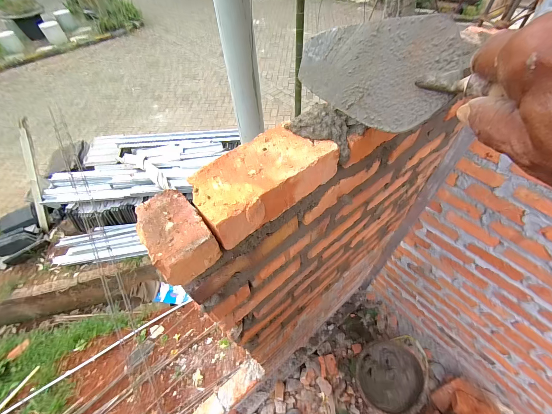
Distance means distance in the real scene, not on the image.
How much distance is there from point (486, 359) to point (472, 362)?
102 millimetres

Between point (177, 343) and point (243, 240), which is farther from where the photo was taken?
point (177, 343)

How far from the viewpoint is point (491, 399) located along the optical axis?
98.5 cm

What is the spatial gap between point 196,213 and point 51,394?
88.48 inches

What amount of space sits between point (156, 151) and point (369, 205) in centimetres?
227.3

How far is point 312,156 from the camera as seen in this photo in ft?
0.834

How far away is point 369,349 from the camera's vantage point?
108.1cm

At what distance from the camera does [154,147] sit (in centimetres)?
233.0

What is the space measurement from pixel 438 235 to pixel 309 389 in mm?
900

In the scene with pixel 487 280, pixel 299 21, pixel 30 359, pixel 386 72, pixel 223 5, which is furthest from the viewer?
pixel 30 359

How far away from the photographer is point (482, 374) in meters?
1.022

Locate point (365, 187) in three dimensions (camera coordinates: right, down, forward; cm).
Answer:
(14.6, -3.3, 39.7)

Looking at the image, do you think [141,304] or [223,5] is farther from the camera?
[141,304]

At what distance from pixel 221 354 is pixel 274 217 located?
1.781 m

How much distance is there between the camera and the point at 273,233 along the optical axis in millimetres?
283

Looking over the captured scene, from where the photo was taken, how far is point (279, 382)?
1.119 meters

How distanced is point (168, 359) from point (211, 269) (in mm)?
1913

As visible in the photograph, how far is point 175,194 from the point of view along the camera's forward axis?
0.235 meters

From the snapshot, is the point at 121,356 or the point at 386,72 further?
the point at 121,356

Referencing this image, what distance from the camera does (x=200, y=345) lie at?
176.9 cm

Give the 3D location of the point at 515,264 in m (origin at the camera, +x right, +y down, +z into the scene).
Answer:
(0.690, 0.166, 0.700)

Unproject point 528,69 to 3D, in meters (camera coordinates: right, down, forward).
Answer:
(0.096, -0.052, 0.093)

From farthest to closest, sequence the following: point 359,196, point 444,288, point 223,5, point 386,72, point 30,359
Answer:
point 30,359
point 223,5
point 444,288
point 359,196
point 386,72
